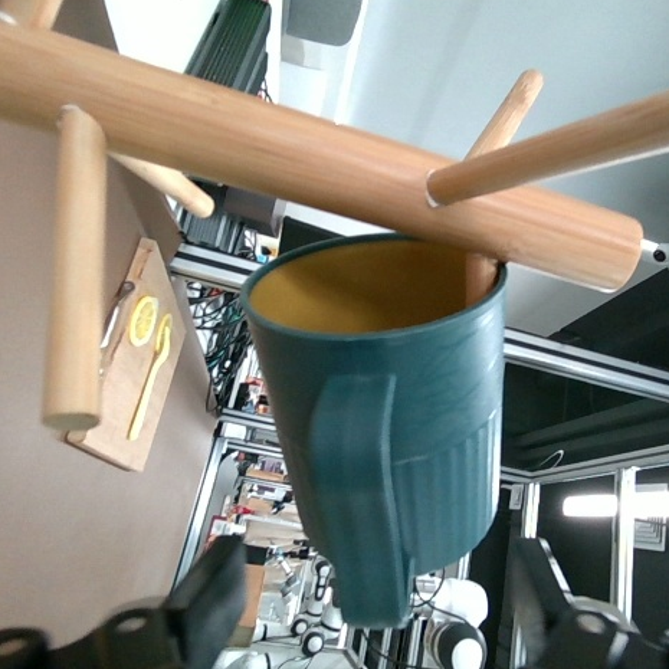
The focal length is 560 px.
[request] Along the gripper frame's vertical axis, how far is the cup at (x=381, y=367) from where the gripper points? Roughly is fine.
[reply] 58 millimetres up
